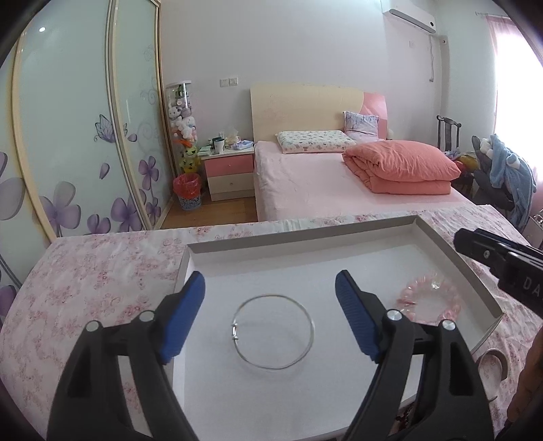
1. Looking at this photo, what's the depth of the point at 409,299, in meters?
0.18
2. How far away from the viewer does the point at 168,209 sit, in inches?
71
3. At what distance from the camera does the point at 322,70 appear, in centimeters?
163
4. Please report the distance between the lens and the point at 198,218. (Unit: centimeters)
168
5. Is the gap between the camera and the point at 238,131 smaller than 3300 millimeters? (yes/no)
yes
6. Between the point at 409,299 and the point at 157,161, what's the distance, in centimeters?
196
